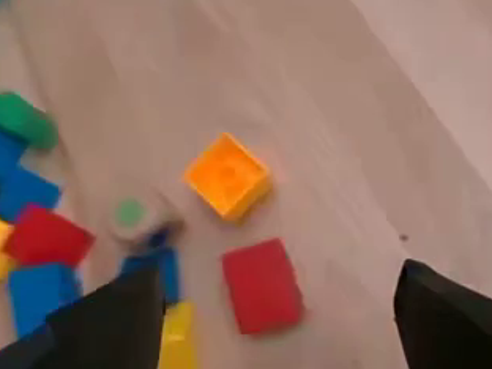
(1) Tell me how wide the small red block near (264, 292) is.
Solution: 1.2 inches
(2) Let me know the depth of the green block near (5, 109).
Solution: 11.8 inches
